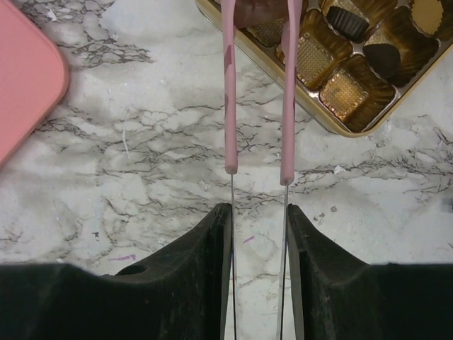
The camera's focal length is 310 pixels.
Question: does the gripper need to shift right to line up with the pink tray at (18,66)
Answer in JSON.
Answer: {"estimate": false}

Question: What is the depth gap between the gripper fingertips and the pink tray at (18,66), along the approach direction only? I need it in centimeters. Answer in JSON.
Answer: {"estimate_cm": 15.6}

